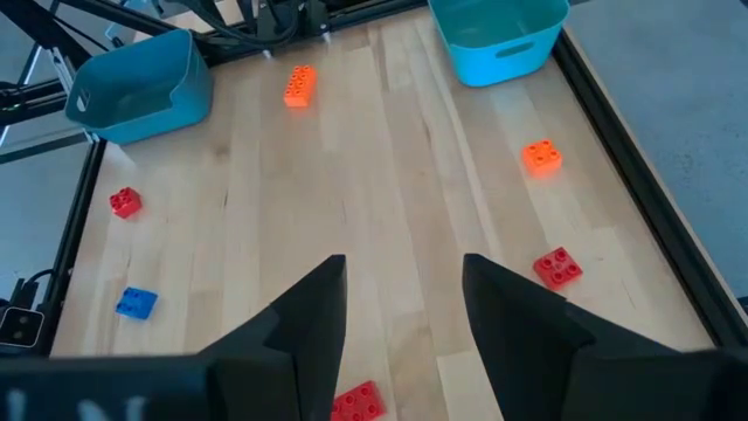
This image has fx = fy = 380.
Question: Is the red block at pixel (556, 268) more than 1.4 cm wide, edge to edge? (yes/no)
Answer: yes

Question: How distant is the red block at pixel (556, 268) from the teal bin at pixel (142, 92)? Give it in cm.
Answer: It's about 71.3 cm.

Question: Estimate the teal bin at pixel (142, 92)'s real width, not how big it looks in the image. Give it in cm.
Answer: Approximately 22.3 cm.

